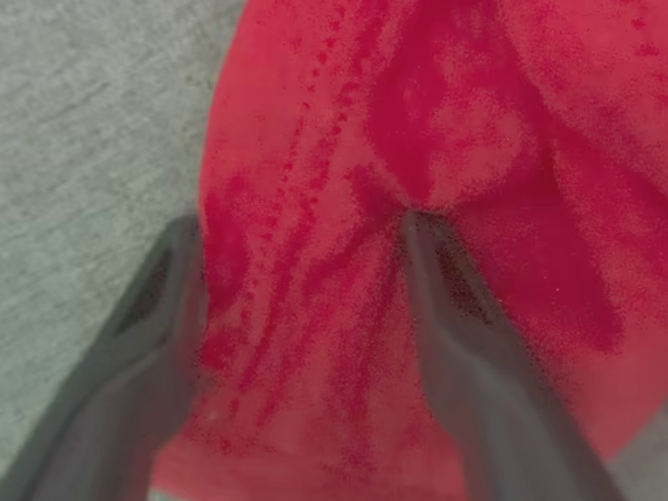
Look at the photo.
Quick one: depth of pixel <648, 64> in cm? 7.7
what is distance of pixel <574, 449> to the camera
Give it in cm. 6.8
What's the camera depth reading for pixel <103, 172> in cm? 10.1
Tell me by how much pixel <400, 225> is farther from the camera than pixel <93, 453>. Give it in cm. 2.5
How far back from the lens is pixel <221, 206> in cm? 9.8
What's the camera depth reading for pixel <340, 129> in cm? 9.2
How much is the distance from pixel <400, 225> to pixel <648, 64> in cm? 3.8
